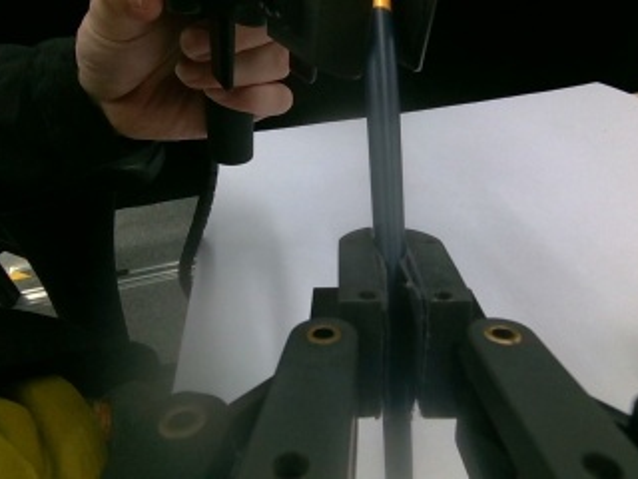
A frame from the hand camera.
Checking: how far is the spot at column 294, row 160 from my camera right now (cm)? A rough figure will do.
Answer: 47 centimeters.
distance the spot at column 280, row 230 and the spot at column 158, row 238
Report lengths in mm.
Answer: Close to 1482 millimeters.
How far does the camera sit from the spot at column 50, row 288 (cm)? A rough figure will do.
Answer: Roughly 45 centimeters.
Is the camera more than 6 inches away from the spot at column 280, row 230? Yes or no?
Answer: Yes.
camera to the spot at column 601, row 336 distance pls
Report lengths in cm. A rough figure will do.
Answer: I'd say 23 centimeters.
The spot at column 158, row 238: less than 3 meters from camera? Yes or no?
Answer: Yes.
